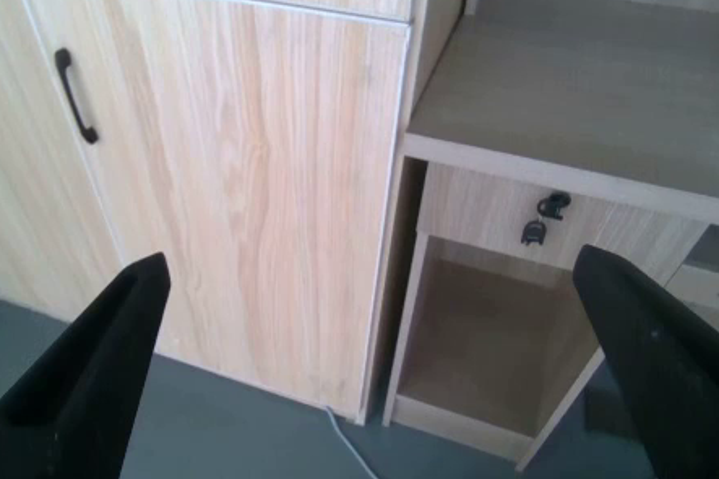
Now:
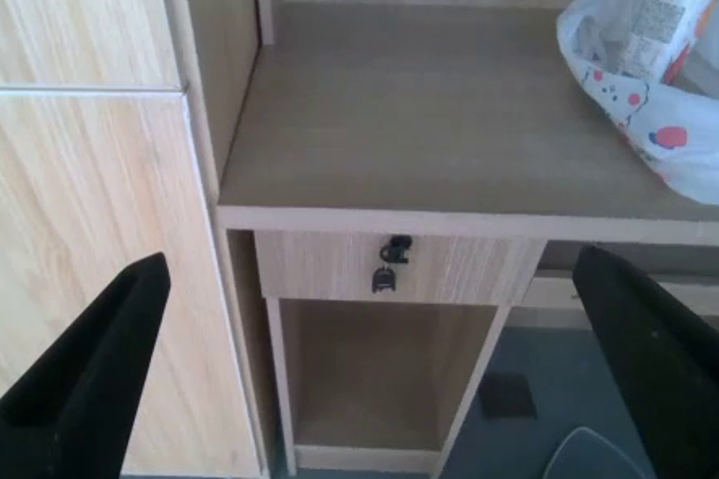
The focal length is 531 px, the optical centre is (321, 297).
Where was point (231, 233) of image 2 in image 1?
[407, 160]
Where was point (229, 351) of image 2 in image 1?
[372, 276]
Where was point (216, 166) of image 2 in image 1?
[412, 99]
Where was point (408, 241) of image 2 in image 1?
[567, 199]
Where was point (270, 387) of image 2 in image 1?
[390, 331]
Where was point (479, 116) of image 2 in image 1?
[665, 104]
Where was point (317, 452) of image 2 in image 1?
[415, 407]
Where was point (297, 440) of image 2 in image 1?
[400, 390]
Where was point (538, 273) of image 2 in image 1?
[689, 260]
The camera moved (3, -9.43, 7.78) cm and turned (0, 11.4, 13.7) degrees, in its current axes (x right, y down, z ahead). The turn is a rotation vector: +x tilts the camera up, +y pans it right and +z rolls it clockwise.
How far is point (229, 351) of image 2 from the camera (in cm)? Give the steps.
Same point in image 1: (372, 276)
Lens distortion: small
Without the rotation = (372, 276) rotated by (0, -11.4, -13.7) degrees = (261, 277)
Parallax in y = 277 - 351 = -74 px
Pixels from centre = 277 - 297 = -20 px
Depth = (focal length × move down - pixels from centre × move ahead) / parallax = (531 × (-9.43) - (-20) × 7.78) / (-74) = (-5007.33 - (-155.6)) / (-74) = -4851.73 / (-74) = 65.6 cm
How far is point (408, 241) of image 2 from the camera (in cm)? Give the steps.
Same point in image 1: (567, 199)
Lens distortion: small
Without the rotation = (567, 199) rotated by (0, -11.4, -13.7) degrees = (421, 165)
Parallax in y = 165 - 241 = -76 px
Pixels from centre = 165 - 297 = -132 px
Depth = (focal length × move down - pixels from centre × move ahead) / parallax = (531 × (-9.43) - (-132) × 7.78) / (-76) = (-5007.33 - (-1026.96)) / (-76) = -3980.37 / (-76) = 52.4 cm
